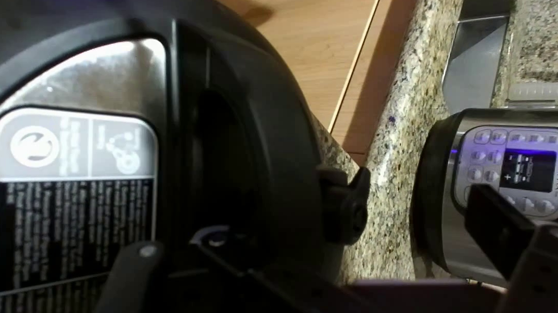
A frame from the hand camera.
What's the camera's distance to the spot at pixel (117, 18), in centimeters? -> Depth: 12.5 cm.
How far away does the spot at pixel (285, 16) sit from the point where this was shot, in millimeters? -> Depth: 667 mm.
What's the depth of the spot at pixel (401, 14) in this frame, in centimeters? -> The camera is 54.9 cm from the spot at pixel (401, 14).
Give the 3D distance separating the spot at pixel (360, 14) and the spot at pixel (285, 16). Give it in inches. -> Looks like 5.3 in.
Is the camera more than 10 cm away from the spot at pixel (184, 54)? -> yes
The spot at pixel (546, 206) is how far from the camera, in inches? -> Roughly 14.1 in from the viewpoint.
